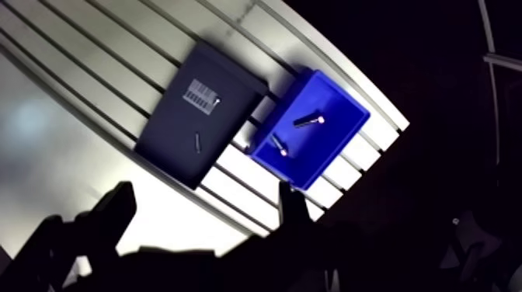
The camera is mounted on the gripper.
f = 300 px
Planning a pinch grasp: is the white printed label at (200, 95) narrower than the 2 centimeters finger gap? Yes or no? No
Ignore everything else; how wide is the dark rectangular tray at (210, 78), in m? ~0.128 meters
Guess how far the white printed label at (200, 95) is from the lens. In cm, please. ~44.7 centimeters
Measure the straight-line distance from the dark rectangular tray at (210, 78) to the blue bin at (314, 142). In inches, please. ~7.6 inches
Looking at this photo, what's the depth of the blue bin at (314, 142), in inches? ~18.9 inches
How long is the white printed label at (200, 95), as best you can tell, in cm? ~5.1 centimeters
